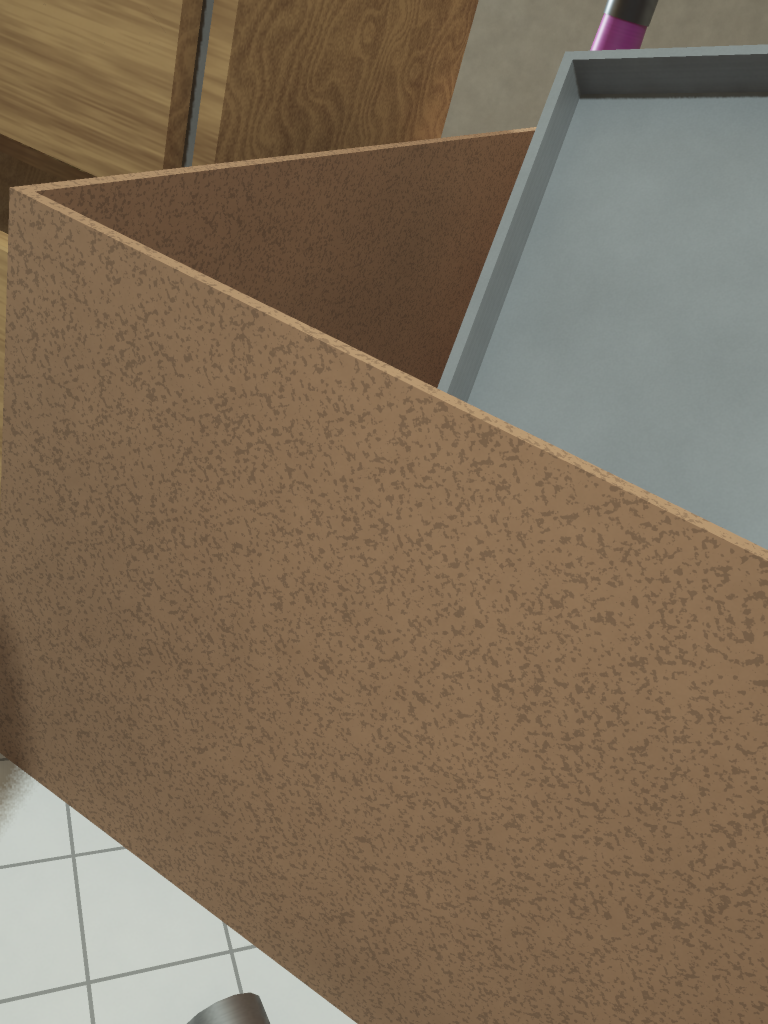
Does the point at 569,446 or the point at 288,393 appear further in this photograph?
the point at 569,446

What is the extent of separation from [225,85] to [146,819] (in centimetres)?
27.7

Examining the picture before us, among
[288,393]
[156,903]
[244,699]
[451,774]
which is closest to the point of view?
[288,393]

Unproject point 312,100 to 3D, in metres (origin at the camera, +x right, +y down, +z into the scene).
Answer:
(-0.032, -0.186, 0.412)

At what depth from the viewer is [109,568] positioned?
279 mm

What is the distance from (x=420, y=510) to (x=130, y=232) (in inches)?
5.46

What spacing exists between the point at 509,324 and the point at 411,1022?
9.06 inches

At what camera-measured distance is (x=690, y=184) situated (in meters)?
0.305

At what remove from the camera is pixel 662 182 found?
0.310 m

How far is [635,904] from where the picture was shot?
0.742 feet

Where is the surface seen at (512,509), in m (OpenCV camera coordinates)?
(0.028, -0.001, 0.201)

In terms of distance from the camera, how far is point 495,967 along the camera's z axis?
26.0cm

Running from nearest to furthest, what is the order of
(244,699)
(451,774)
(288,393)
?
(288,393)
(451,774)
(244,699)

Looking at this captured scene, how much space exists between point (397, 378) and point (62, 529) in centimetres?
13.5

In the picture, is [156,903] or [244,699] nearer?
[244,699]

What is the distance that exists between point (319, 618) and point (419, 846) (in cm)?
7.3

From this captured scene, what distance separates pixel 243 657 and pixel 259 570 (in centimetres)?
3.2

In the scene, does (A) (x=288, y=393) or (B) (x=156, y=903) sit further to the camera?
(B) (x=156, y=903)

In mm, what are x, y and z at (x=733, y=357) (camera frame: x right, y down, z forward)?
(106, -47, 276)

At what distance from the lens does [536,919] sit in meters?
0.245

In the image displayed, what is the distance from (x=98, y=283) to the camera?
0.775 ft

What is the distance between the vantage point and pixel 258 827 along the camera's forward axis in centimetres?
29.1

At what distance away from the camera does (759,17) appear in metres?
3.098
